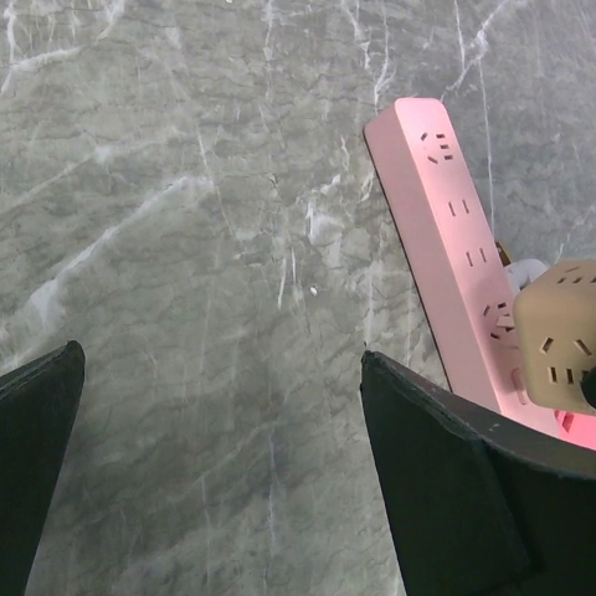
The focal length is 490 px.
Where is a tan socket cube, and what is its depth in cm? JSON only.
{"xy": [579, 309], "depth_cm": 19.2}
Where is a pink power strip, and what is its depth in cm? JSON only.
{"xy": [424, 174], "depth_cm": 25.0}
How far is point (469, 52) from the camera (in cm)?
35.6
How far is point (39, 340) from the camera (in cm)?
16.8
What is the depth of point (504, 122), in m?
0.36
